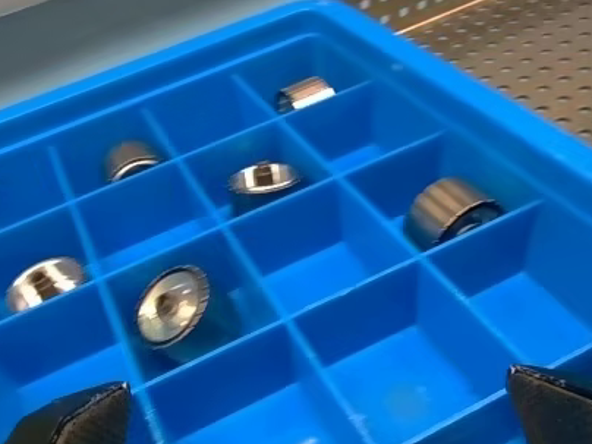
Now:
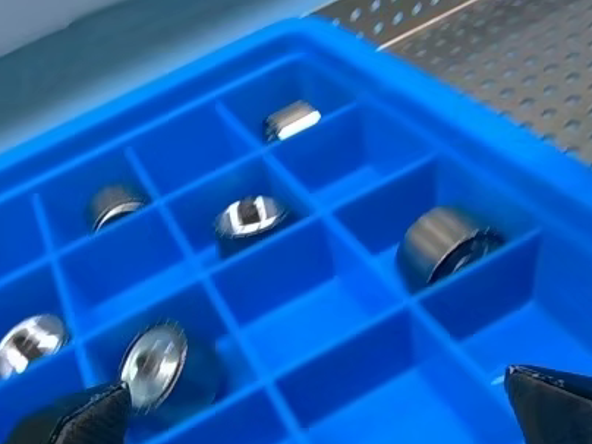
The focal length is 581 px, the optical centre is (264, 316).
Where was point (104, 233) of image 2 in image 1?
[122, 184]
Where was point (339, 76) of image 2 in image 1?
[354, 55]
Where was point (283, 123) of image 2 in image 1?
[298, 96]
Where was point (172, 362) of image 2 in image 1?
[191, 303]
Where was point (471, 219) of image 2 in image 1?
[477, 189]
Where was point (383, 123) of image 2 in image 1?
[394, 101]
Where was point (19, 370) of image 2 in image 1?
[37, 305]
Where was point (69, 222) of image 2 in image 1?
[83, 174]
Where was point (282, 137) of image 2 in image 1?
[296, 107]
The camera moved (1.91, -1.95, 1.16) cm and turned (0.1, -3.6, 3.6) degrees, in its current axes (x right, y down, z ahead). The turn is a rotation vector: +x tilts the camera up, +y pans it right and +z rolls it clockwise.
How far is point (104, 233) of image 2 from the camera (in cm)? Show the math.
Match in image 1: (122, 184)
Lens distortion: small
Without the rotation = (122, 184) rotated by (-0.1, 3.6, -3.6) degrees = (152, 195)
Parallax in x = 152 - 104 = 48 px
Pixels from centre = 152 - 264 = -112 px
Depth = (focal length * move right - pixels from centre * move ahead) / parallax = (581 * 1.91 - (-112) * 1.16) / 48 = (1109.71 - (-129.92)) / 48 = 1239.63 / 48 = 25.8 cm
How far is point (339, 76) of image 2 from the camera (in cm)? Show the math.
Match in image 1: (354, 55)
Lens distortion: small
Without the rotation = (354, 55) rotated by (-0.1, 3.6, -3.6) degrees = (375, 47)
Parallax in x = 375 - 339 = 36 px
Pixels from centre = 375 - 264 = 111 px
Depth = (focal length * move right - pixels from centre * move ahead) / parallax = (581 * 1.91 - 111 * 1.16) / 36 = (1109.71 - 128.76) / 36 = 980.95 / 36 = 27.2 cm
